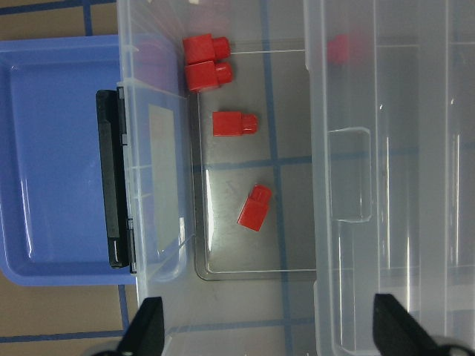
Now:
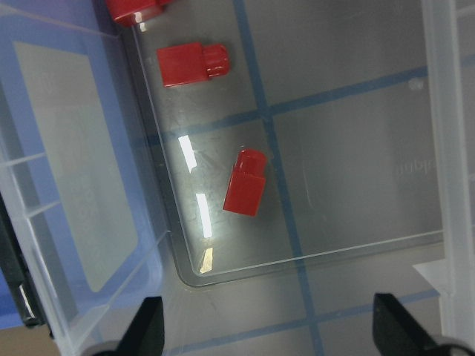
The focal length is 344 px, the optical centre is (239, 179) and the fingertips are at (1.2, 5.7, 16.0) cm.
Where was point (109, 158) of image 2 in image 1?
[173, 175]
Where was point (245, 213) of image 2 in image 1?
[252, 229]
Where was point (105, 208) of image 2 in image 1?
[168, 205]
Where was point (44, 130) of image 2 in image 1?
[153, 152]
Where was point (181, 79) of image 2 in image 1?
[225, 133]
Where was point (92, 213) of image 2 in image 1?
[163, 206]
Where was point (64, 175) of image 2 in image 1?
[156, 179]
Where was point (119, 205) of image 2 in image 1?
[174, 206]
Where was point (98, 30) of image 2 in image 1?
[178, 94]
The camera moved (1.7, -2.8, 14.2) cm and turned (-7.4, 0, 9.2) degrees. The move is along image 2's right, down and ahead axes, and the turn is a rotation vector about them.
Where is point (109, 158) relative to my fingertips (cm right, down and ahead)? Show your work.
Same point in image 1: (173, 175)
Lens distortion: small
With the camera's turn undone = (173, 175) rotated by (7.4, 0, -9.2) degrees = (169, 141)
Shift in x = 169 - 109 = 60 px
Pixels from centre = 169 - 239 = -70 px
Depth = (focal length * move right - pixels from centre * move ahead) / shift = (344 * 1.7 - (-70) * 14.2) / 60 = (584.8 - (-994)) / 60 = 1578.8 / 60 = 26.3 cm
Right of the camera = (x - centre x) * depth / focal length = (109 - 239) * 26.3 / 344 = -9.9 cm
Down from the camera = (y - centre y) * depth / focal length = (158 - 179) * 26.3 / 344 = -1.6 cm
From the fingertips = (right, down, depth) - fingertips = (-9.9, -1.6, 26.3) - (1.2, 5.7, 16.0) = (-11.1, -7.3, 10.3) cm
Would the fingertips close on that exact spot? no
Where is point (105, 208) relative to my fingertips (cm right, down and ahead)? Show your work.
Same point in image 1: (168, 205)
Lens distortion: small
With the camera's turn undone = (168, 205) rotated by (7.4, 0, -9.2) degrees = (170, 172)
Shift in x = 170 - 105 = 65 px
Pixels from centre = 170 - 239 = -69 px
Depth = (focal length * move right - pixels from centre * move ahead) / shift = (344 * 1.7 - (-69) * 14.2) / 65 = (584.8 - (-979.8)) / 65 = 1564.6 / 65 = 24.1 cm
Right of the camera = (x - centre x) * depth / focal length = (105 - 239) * 24.1 / 344 = -9.4 cm
Down from the camera = (y - centre y) * depth / focal length = (208 - 179) * 24.1 / 344 = 2.0 cm
From the fingertips = (right, down, depth) - fingertips = (-9.4, 2.0, 24.1) - (1.2, 5.7, 16.0) = (-10.6, -3.7, 8.1) cm
Would the fingertips close on that exact spot? no
